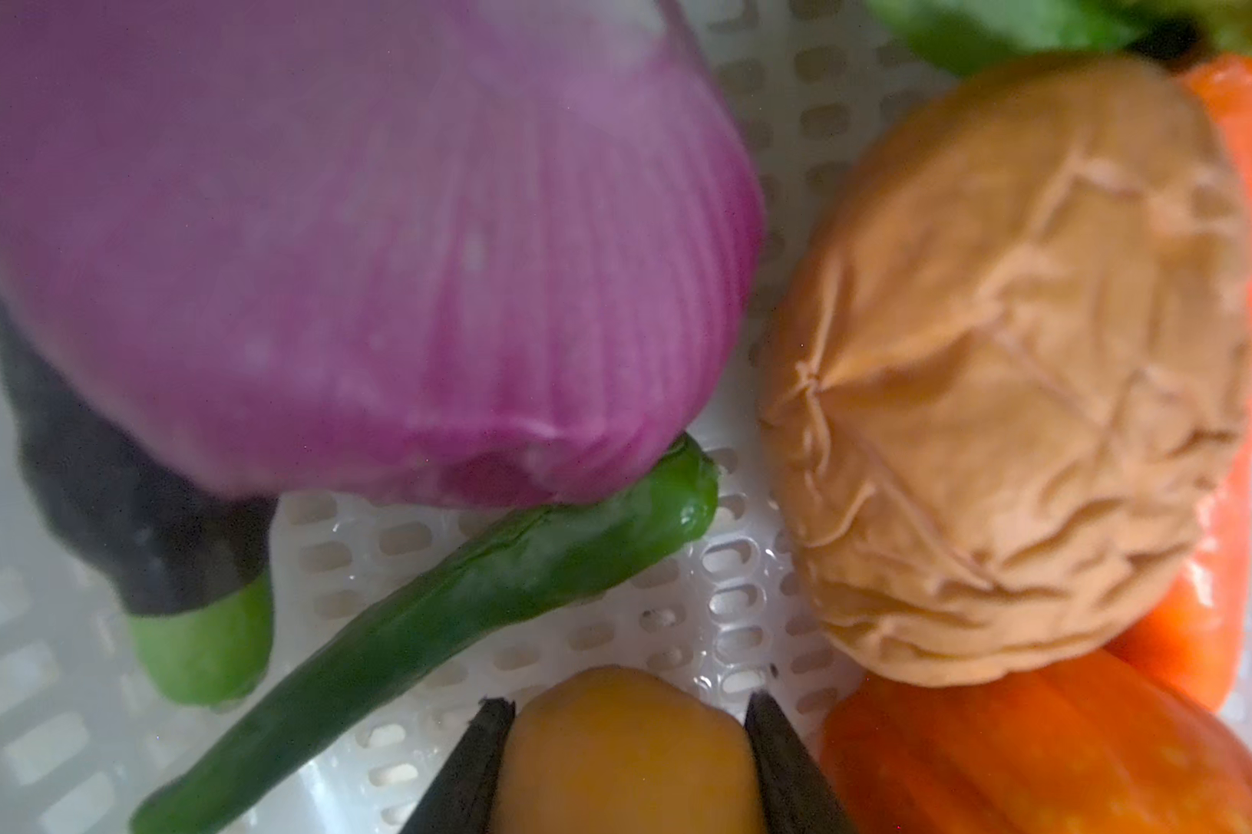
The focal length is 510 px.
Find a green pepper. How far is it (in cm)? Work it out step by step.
Position in the image: (554, 554)
Edge pixels: (132, 816), (710, 460)
Span in the image = sqrt((710 - 132)^2 + (816 - 460)^2) = 679 px
Actual span: about 10.3 cm
Depth = focal length * actual span / span in the image = 510 * 10.3 / 679 = 7.7 cm
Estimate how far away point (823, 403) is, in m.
0.065
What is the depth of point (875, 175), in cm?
6.1
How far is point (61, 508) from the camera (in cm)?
6.0
